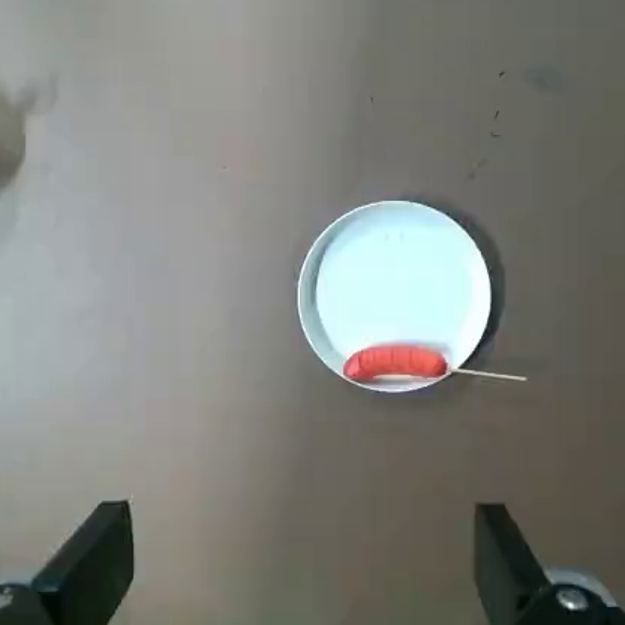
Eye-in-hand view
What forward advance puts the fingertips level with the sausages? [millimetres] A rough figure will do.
393 millimeters.
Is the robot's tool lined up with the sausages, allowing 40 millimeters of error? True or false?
False.
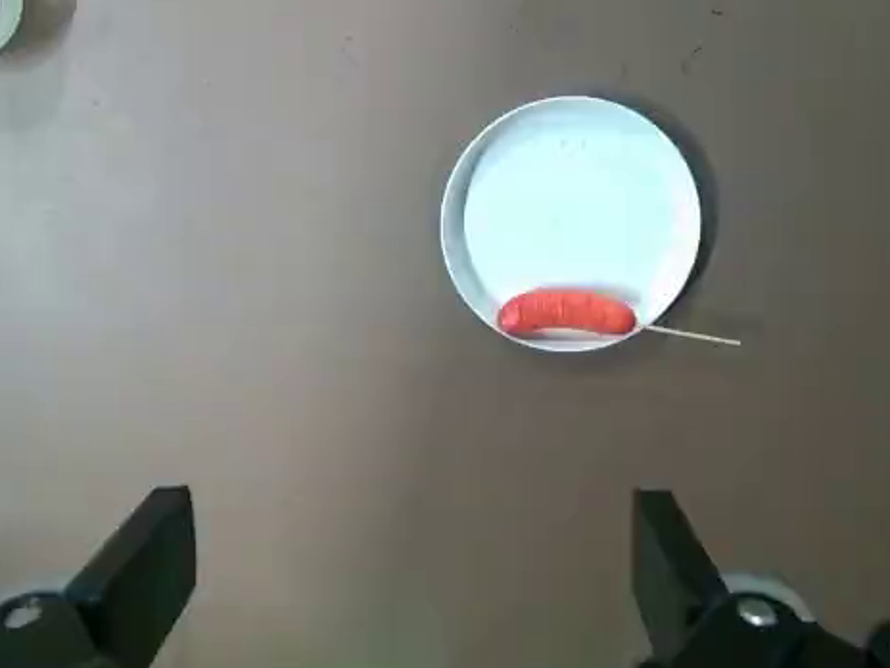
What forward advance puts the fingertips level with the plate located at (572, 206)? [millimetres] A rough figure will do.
389 millimeters.
